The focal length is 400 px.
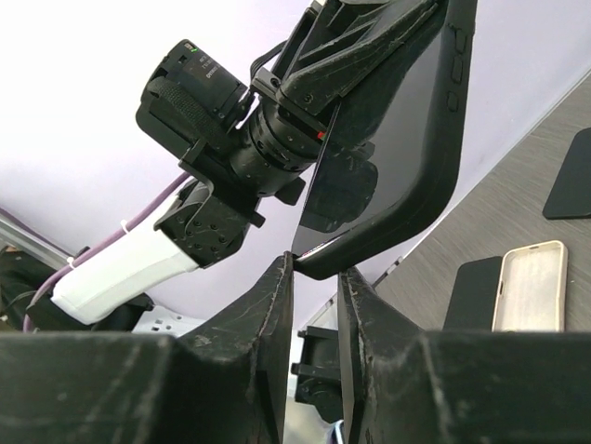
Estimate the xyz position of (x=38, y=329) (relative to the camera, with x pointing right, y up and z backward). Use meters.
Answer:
(-0.261, -0.109, -0.426)

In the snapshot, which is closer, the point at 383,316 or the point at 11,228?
the point at 383,316

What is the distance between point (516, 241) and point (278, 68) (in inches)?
16.93

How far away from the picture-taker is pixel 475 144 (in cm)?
70.9

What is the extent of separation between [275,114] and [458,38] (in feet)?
0.463

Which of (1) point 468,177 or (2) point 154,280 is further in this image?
(1) point 468,177

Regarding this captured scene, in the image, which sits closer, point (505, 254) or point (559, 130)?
point (505, 254)

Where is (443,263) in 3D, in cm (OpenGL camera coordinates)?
(22.7, -6.4, -59.8)

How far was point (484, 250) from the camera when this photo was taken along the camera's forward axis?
0.547m

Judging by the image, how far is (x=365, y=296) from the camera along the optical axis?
0.105 m

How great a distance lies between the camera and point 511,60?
658mm

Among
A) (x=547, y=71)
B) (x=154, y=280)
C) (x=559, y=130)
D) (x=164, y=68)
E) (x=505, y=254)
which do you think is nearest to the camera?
(x=164, y=68)

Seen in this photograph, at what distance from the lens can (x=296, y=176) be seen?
0.299 m

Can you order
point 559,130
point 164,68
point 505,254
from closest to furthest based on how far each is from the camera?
point 164,68, point 505,254, point 559,130

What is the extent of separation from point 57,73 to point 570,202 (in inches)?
29.23

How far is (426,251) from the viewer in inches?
25.71

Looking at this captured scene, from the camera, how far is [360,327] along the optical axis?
8.3cm

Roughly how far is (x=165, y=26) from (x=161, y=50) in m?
0.035

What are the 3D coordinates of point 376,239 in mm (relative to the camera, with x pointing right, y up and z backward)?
(23, -5, -111)

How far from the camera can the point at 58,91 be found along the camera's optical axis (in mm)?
640

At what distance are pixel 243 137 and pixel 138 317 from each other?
29.8cm

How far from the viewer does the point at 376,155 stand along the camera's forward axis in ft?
0.408

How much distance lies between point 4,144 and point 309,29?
2.106ft
